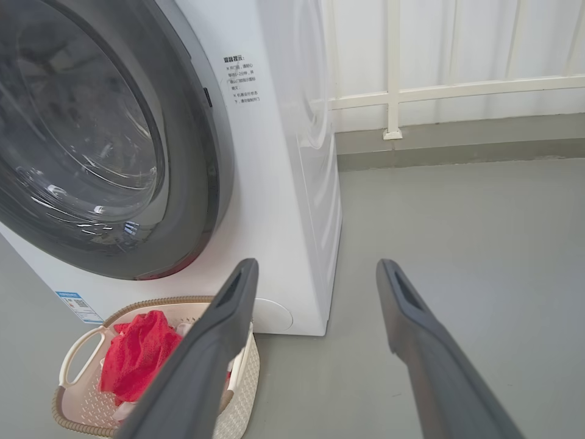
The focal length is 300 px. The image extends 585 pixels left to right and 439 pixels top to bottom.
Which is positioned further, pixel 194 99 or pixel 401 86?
pixel 401 86

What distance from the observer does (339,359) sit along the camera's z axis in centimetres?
51.4

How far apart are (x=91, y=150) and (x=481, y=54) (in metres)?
1.11

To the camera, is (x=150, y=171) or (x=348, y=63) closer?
(x=150, y=171)

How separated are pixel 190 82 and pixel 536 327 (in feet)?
2.09

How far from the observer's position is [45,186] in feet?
1.55

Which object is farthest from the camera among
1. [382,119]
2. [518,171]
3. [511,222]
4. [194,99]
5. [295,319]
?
[382,119]

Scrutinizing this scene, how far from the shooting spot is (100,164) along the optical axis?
0.45 metres

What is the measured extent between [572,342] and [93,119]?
79.3 centimetres

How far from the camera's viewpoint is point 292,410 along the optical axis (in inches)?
18.13

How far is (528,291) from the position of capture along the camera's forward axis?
544 mm

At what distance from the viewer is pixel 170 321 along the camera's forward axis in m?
0.55

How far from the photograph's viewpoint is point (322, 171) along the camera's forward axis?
0.54 metres

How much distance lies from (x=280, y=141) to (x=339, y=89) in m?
0.82

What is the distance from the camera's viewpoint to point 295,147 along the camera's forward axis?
37.1 centimetres

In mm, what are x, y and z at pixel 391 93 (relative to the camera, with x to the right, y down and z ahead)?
(337, -425, 982)

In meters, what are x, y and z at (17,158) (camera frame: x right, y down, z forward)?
(-0.415, -0.093, 0.454)
